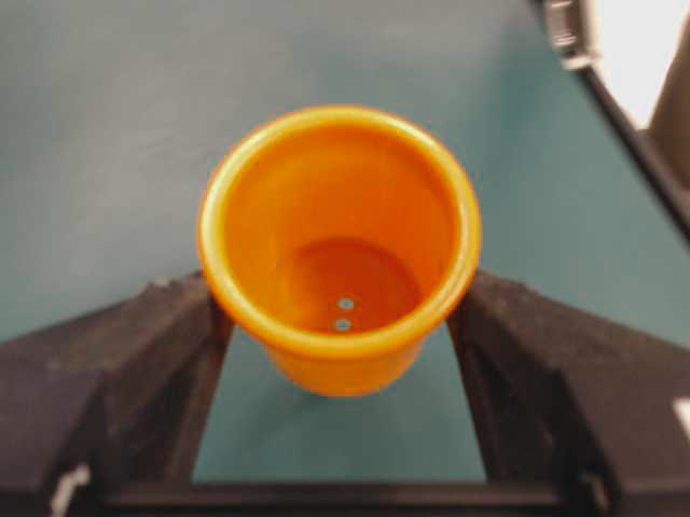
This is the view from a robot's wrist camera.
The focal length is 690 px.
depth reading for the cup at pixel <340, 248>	0.158 metres
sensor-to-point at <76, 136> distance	0.241 metres
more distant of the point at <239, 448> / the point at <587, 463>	The point at <239, 448>
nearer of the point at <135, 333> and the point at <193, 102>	The point at <135, 333>
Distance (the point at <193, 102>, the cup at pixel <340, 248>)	0.116 metres
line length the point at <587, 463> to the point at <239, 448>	0.135 metres
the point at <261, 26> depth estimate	0.260 metres
